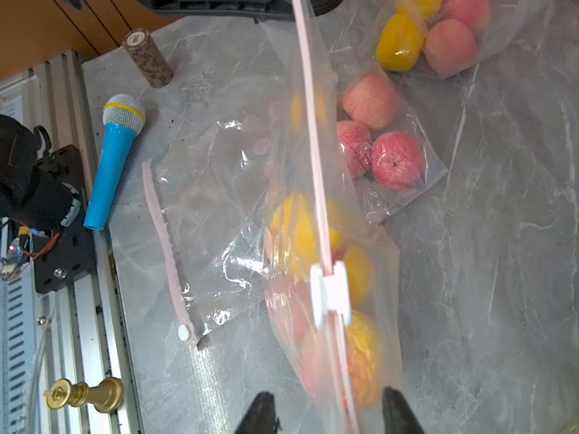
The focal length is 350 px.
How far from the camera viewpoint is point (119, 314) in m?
0.440

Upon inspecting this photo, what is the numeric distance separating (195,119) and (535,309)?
478 millimetres

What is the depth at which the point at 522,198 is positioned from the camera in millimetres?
362

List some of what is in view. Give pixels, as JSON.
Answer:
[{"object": "pink zipper strip", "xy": [310, 68]}, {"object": "small white slider", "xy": [330, 294]}]

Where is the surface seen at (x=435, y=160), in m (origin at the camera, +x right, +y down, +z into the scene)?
(0.177, -0.064, 0.405)

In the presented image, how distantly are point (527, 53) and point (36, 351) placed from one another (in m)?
0.691

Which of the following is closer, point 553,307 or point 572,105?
point 553,307

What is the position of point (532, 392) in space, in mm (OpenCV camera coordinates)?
(218, 146, 292)

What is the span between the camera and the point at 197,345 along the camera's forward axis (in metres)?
0.387

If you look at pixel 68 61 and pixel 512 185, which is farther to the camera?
pixel 68 61

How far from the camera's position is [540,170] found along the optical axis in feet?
1.212

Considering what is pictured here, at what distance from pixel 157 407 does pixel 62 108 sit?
1.526ft

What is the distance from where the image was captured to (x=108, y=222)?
0.482 meters

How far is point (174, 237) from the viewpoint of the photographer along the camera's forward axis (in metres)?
0.444

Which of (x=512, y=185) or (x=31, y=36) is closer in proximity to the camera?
(x=512, y=185)

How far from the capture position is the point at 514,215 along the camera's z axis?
0.357 meters

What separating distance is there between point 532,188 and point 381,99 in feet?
0.638

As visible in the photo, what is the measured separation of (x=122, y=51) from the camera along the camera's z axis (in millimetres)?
625
